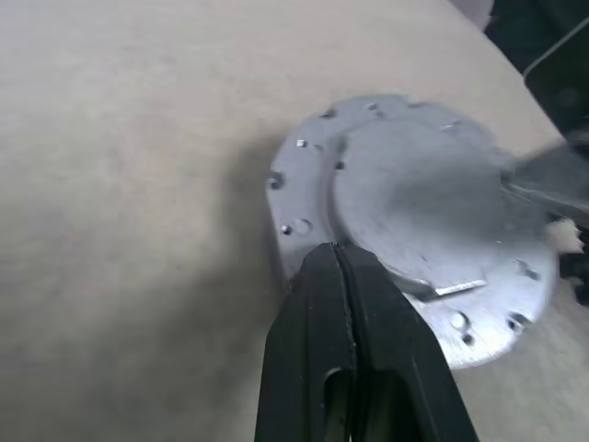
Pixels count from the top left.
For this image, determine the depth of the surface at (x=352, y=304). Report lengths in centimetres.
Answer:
6.8
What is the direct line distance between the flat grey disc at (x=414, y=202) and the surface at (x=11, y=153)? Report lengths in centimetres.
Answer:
13.5
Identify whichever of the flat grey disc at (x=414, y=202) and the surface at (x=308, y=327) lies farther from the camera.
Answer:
flat grey disc at (x=414, y=202)
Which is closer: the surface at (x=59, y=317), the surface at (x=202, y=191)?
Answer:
surface at (x=59, y=317)
